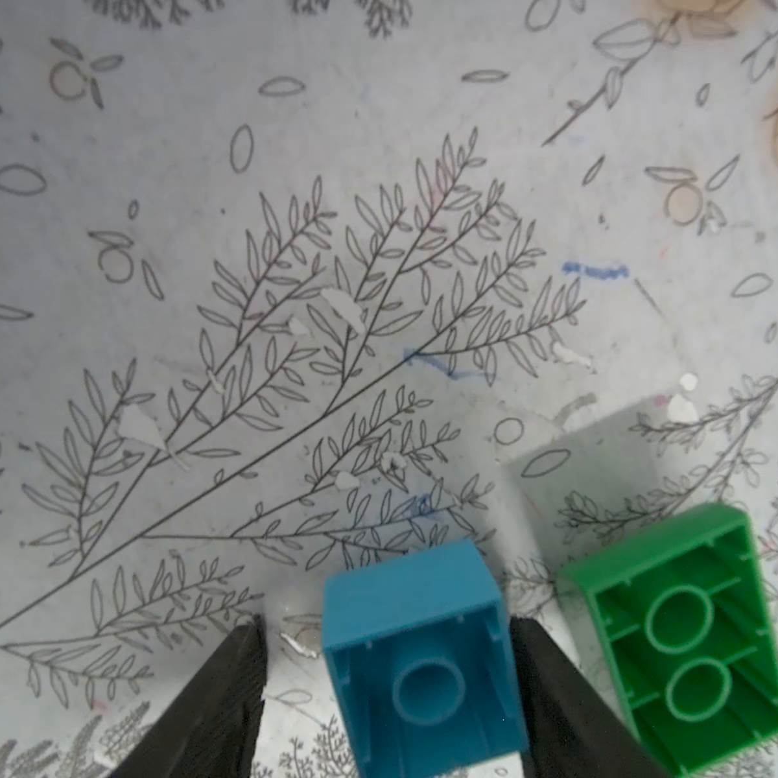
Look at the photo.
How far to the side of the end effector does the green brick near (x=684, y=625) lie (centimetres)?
Right: 6.0 cm.
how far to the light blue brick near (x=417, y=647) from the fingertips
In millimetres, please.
19 mm.
